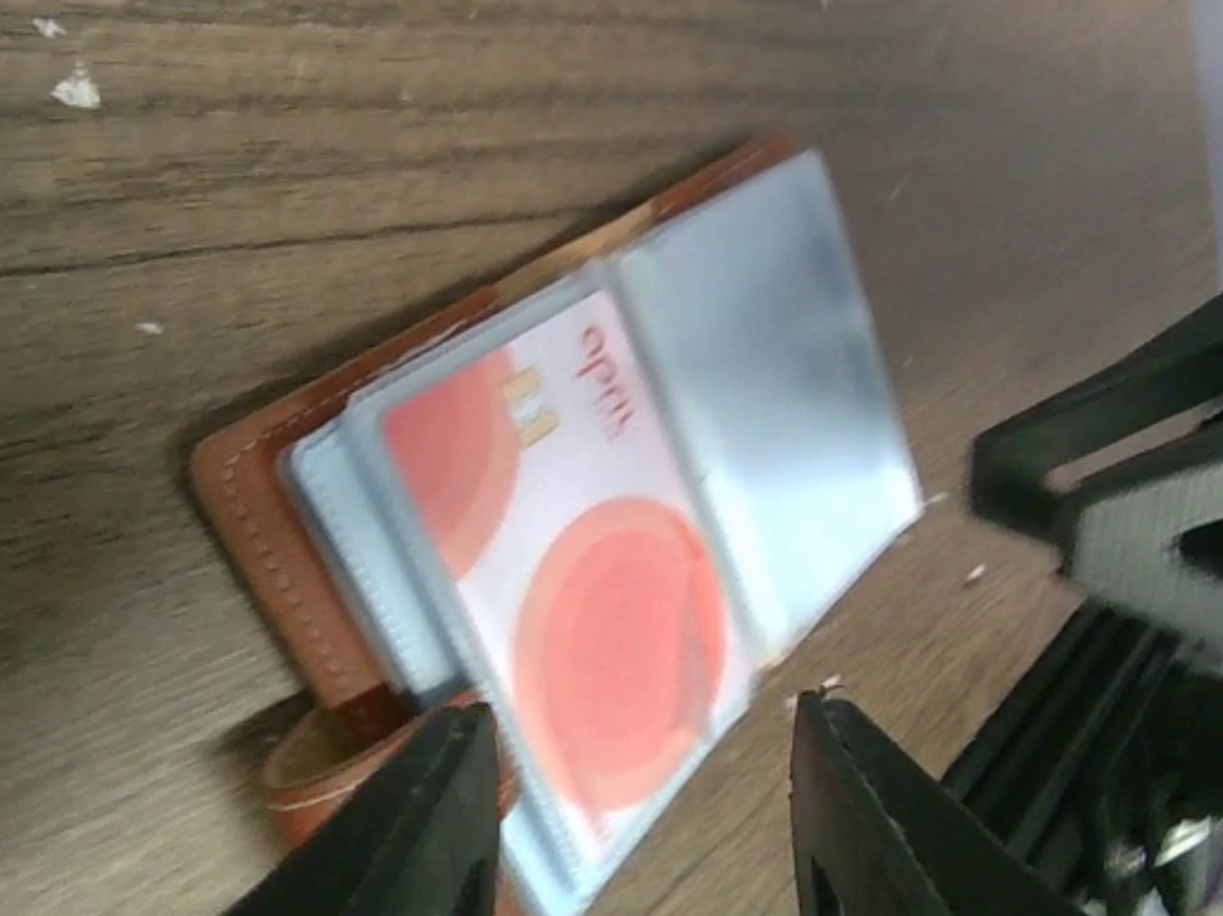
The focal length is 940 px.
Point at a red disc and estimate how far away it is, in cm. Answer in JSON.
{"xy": [622, 617], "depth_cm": 16.5}
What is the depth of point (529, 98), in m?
0.171
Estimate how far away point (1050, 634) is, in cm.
34.7
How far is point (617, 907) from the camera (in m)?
0.177
